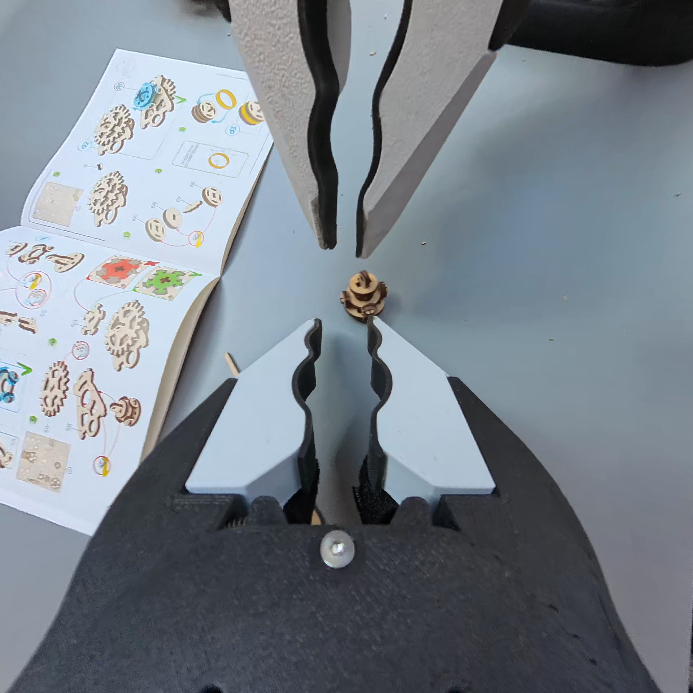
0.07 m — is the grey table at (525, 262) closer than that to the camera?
no
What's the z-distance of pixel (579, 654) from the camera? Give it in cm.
about 3.9 cm
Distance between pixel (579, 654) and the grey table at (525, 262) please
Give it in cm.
about 17.7 cm
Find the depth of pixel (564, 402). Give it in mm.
about 154 mm
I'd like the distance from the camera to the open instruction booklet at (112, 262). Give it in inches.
about 6.8 in
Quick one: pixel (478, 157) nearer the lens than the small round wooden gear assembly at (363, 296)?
no
